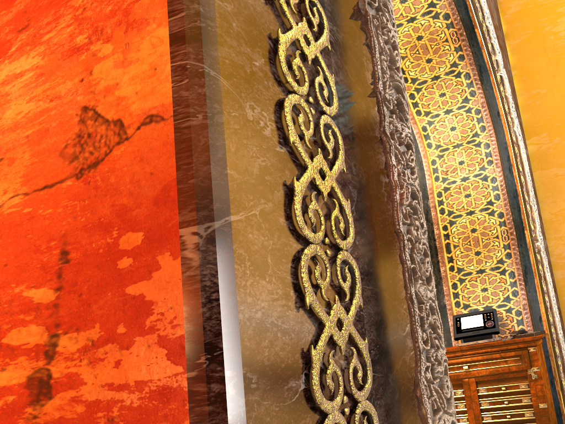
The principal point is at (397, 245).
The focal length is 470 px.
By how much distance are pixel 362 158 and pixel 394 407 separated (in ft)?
2.23

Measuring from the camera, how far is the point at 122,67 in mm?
859

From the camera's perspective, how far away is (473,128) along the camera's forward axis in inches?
201

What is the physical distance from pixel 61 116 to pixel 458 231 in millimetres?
4409

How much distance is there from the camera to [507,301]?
15.8 ft

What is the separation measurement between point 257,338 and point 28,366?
0.45 metres

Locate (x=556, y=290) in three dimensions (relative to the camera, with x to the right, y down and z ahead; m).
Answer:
(2.27, 0.63, 6.58)

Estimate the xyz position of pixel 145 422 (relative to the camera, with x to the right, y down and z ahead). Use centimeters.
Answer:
(-38, 27, 73)

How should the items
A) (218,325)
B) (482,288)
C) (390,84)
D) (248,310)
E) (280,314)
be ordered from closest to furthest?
1. (218,325)
2. (248,310)
3. (280,314)
4. (390,84)
5. (482,288)

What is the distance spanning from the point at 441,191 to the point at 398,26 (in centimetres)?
175

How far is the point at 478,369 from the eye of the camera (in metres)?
4.42

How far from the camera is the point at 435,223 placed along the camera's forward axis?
5238 mm

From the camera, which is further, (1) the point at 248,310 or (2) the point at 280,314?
(2) the point at 280,314

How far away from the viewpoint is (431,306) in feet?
4.33

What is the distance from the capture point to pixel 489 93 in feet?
16.1

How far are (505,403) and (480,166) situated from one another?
8.01ft

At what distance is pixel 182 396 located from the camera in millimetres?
705

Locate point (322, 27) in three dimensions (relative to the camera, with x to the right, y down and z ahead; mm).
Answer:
(-208, -589, 1268)

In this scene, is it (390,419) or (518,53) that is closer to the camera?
(390,419)

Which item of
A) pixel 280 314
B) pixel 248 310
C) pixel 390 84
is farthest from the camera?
pixel 390 84

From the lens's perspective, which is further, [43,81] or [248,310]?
[43,81]

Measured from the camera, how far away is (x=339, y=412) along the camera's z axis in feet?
3.16

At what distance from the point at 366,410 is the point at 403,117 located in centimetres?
83
